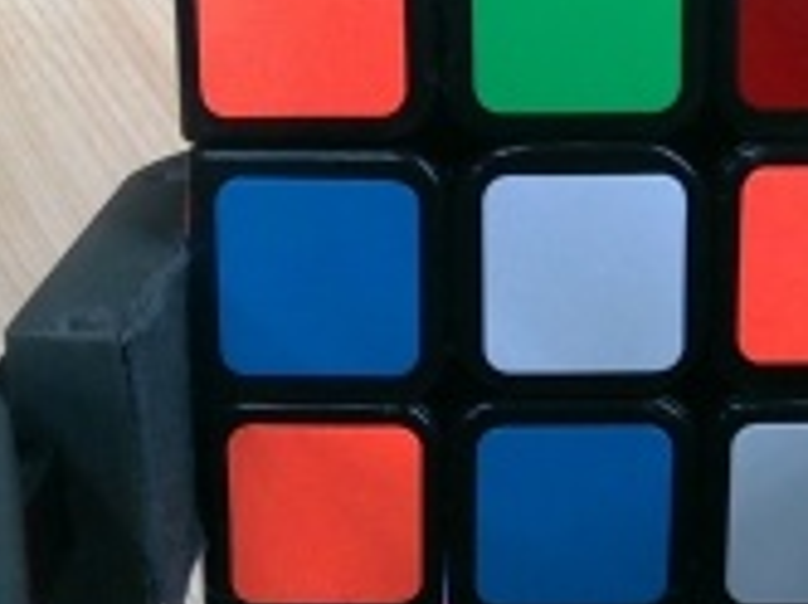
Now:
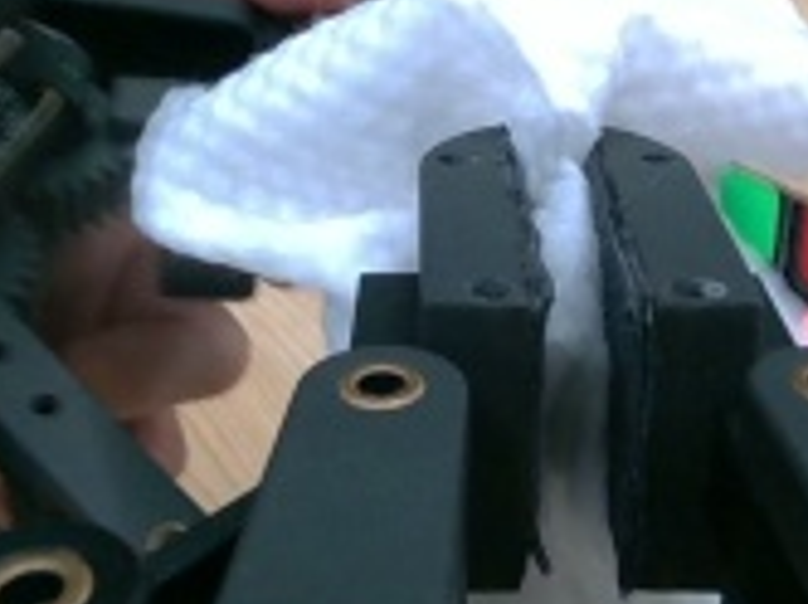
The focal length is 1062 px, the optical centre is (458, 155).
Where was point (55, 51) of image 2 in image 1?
out of view
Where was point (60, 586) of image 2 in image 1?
on the gripper
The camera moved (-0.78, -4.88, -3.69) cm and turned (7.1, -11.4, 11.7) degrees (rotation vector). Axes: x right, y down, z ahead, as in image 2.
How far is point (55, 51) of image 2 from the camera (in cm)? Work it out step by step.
Match in image 1: out of view, so can't triangulate
Depth ≈ 15.1 cm
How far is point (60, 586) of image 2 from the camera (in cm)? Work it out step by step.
Match in image 1: it moves with the camera, so can't triangulate
Depth ≈ 5.6 cm
